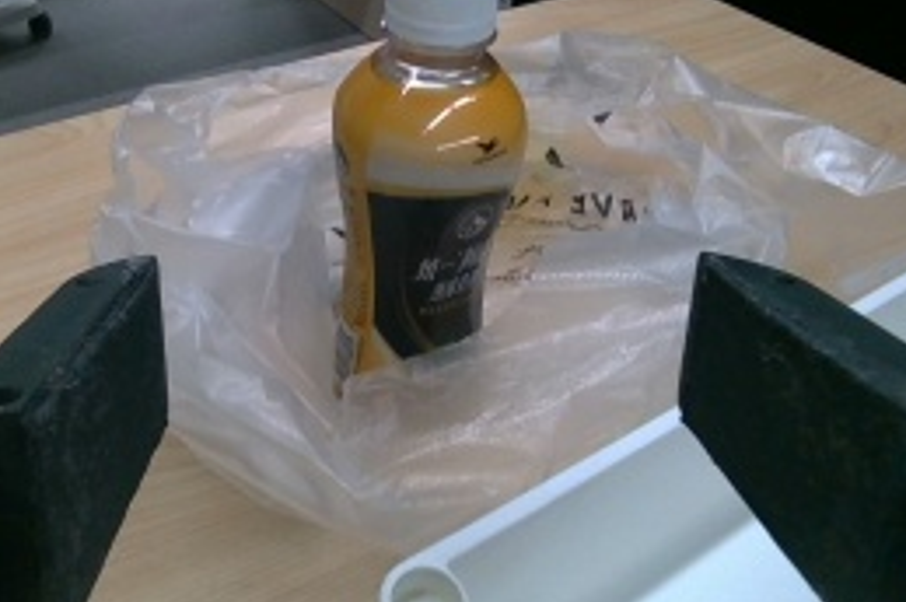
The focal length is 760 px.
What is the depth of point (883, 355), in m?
0.074
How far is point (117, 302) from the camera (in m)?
0.087
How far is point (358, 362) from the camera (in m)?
0.274
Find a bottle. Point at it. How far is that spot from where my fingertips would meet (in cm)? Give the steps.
Where the fingertips would meet: at (411, 309), depth: about 11.4 cm
Bottle: at (432, 169), depth: about 21.0 cm
Forward = object depth - fingertip depth = 21.0 - 11.4 = 9.6 cm
Right of the fingertips: about 1.4 cm
Down from the fingertips: about -3.2 cm
Straight-line distance = sqrt(forward^2 + right^2 + down^2) = sqrt(9.6^2 + 1.4^2 + (-3.2)^2) = 10.2 cm
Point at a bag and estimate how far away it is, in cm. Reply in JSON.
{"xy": [687, 169], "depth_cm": 35.0}
